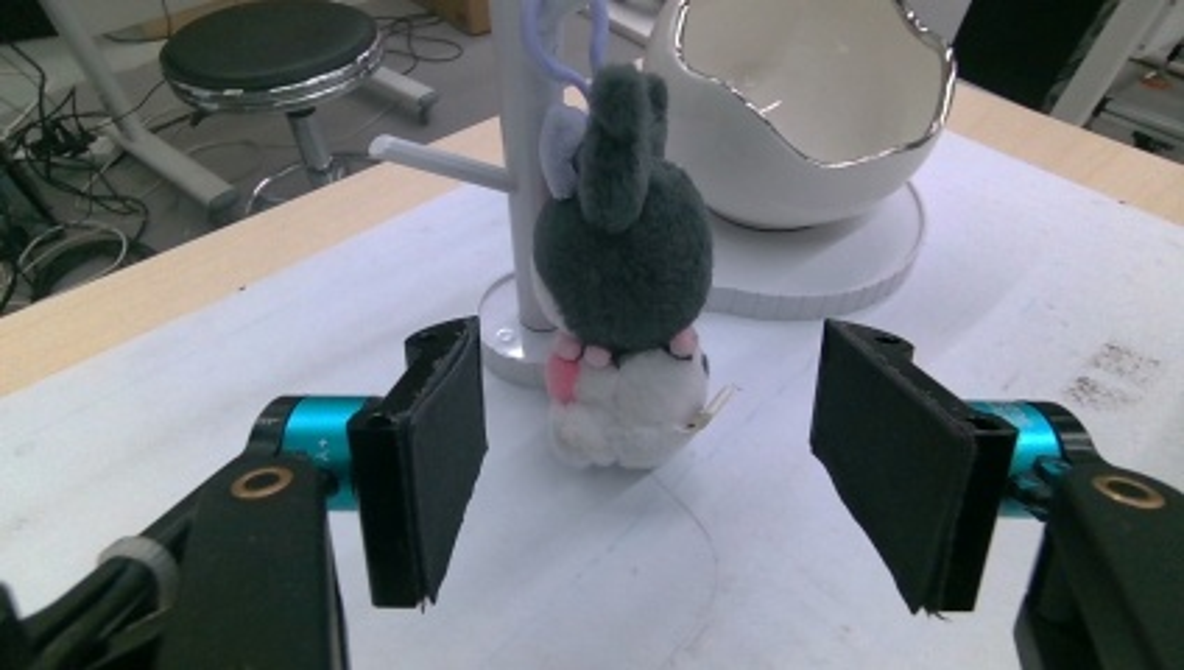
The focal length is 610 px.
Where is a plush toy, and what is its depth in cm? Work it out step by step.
Position in the image: (624, 235)
Opposite edges: (534, 266), (710, 266)
Size in the image = 710 - 534 = 176 px
Real size ≈ 5.2 cm
Depth = focal length * real size / size in the image = 610 * 5.2 / 176 = 18.0 cm
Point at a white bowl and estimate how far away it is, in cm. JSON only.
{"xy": [811, 79], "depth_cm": 30.9}
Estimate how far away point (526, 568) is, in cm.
19.8
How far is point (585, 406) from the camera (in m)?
0.198
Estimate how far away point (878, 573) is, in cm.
19.8
